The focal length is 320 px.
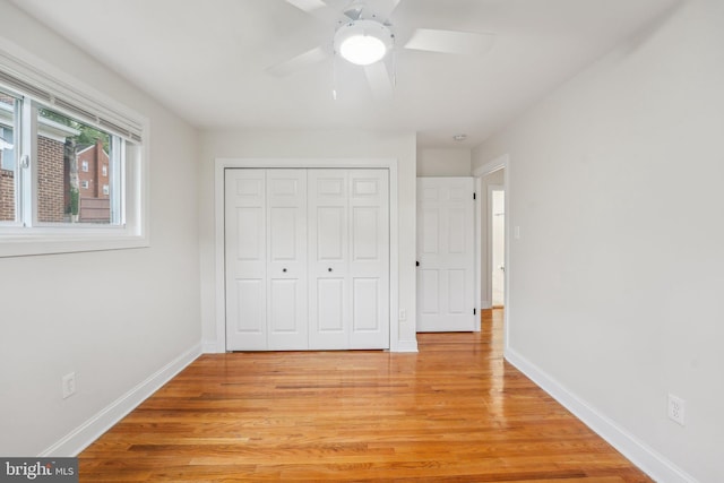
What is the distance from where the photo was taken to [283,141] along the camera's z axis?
324cm

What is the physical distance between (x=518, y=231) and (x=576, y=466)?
5.97ft

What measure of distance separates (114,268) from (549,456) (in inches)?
112

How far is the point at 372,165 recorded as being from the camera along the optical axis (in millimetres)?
3275

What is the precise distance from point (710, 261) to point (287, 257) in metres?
2.96

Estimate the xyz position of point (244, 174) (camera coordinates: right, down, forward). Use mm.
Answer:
(-1188, -677, 3262)

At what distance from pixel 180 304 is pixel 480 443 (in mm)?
2608

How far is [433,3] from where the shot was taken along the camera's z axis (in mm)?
1487

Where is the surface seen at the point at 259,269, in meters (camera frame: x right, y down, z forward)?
(-1.05, 0.29, 3.29)

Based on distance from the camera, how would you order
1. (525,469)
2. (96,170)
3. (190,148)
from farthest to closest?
(190,148) → (96,170) → (525,469)

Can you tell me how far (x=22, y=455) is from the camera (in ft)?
4.95

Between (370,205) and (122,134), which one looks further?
(370,205)

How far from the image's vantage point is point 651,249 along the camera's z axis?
64.6 inches

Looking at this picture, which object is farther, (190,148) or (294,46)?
(190,148)

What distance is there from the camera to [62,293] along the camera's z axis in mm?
1718

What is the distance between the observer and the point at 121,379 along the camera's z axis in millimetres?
2148

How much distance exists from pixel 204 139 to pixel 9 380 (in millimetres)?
2436

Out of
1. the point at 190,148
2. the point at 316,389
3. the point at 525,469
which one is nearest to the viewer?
the point at 525,469

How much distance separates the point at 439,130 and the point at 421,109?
2.11 feet

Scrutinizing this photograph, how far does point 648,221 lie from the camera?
5.42 feet

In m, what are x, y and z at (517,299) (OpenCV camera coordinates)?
(1.43, 0.53, 2.96)

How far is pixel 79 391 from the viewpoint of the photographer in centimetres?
182

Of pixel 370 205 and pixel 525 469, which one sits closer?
pixel 525 469
